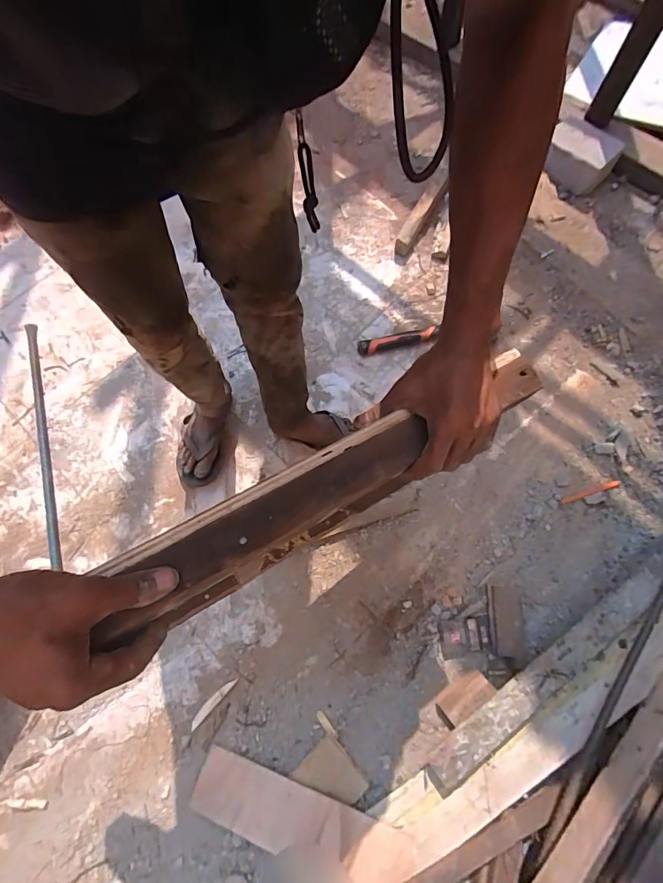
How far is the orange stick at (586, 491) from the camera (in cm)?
101.4
